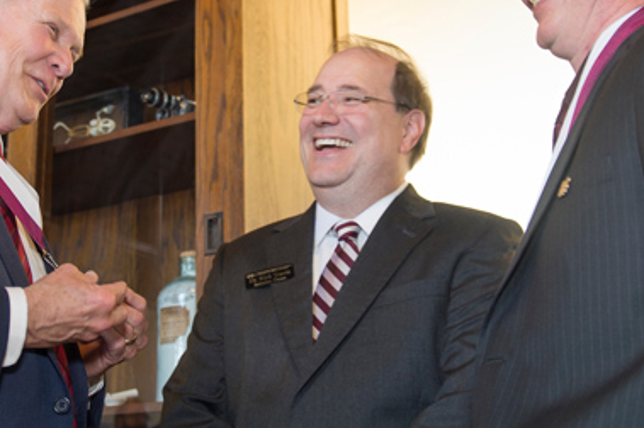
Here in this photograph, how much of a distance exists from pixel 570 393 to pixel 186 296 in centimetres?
136

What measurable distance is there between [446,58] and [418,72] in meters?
0.31

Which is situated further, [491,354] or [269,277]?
[269,277]

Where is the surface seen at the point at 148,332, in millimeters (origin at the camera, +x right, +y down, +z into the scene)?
(-418, 284, 2242)

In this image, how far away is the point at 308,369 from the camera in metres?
1.57

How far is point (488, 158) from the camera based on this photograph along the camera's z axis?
2212 mm

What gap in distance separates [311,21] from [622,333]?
5.20 feet

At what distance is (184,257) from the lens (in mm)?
2201

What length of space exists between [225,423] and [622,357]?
0.88 metres

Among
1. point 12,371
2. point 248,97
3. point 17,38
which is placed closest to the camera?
point 12,371

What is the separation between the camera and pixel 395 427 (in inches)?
60.2

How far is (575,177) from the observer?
105 centimetres

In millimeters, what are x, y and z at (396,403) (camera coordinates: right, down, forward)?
(116, 301, 1535)

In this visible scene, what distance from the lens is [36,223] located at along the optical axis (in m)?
1.41

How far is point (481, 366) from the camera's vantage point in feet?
3.73

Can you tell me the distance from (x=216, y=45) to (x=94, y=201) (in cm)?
53

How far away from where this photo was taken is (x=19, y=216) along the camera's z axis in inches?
53.4

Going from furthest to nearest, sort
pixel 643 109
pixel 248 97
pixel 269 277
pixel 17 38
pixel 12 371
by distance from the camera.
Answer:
pixel 248 97 > pixel 269 277 > pixel 17 38 > pixel 12 371 > pixel 643 109

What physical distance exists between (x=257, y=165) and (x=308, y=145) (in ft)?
0.68

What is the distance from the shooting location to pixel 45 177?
7.56 ft

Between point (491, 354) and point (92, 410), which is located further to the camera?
point (92, 410)

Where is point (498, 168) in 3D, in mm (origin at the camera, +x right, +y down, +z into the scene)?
(399, -105, 2196)

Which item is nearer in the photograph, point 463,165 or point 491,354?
point 491,354
